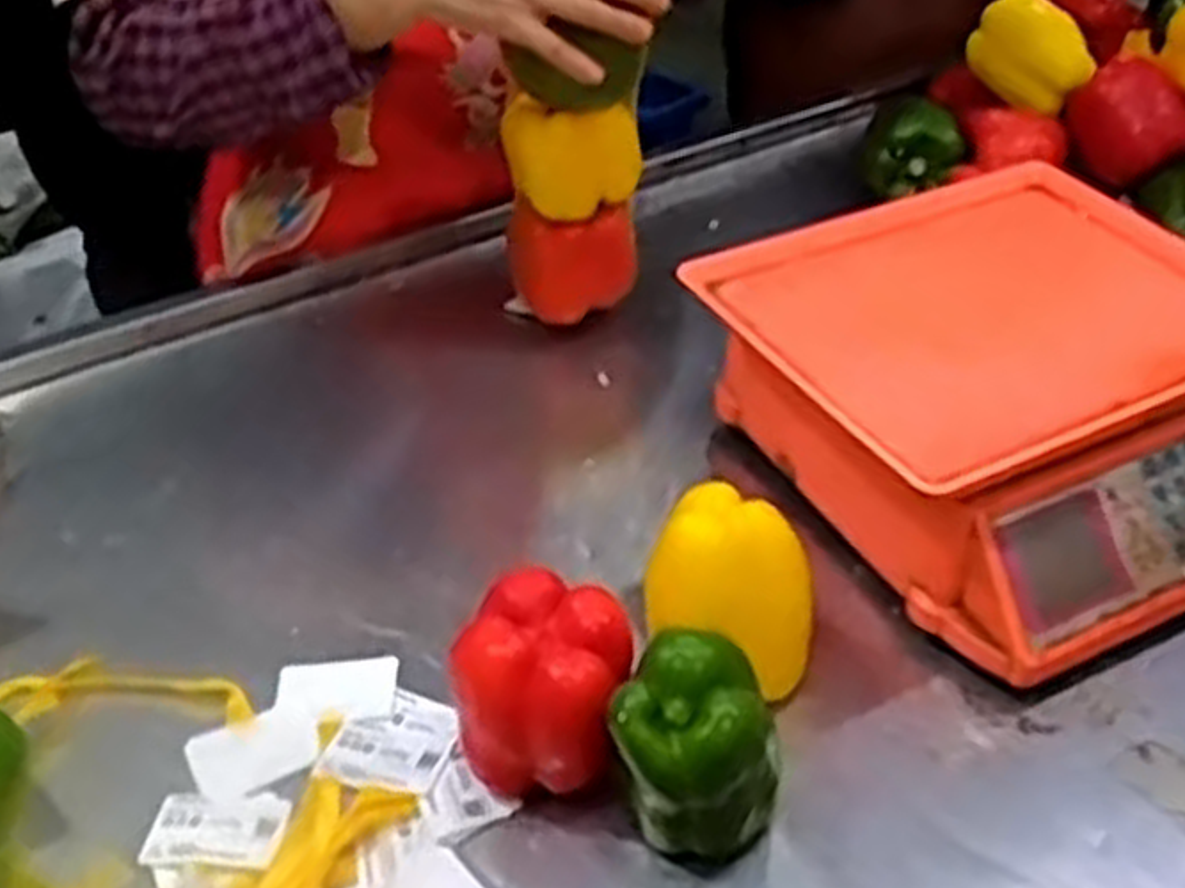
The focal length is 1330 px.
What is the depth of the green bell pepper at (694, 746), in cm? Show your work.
Edges: (694, 629), (694, 861)
True size: about 10.5 cm
Apparent size = 861 - 629 = 232 px
Depth = focal length * true size / apparent size = 1330 * 10.5 / 232 = 60.2 cm
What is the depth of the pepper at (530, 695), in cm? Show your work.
Edges: (523, 566), (523, 798)
True size: about 11.0 cm
Apparent size = 798 - 566 = 232 px
Depth = focal length * true size / apparent size = 1330 * 11.0 / 232 = 63.1 cm
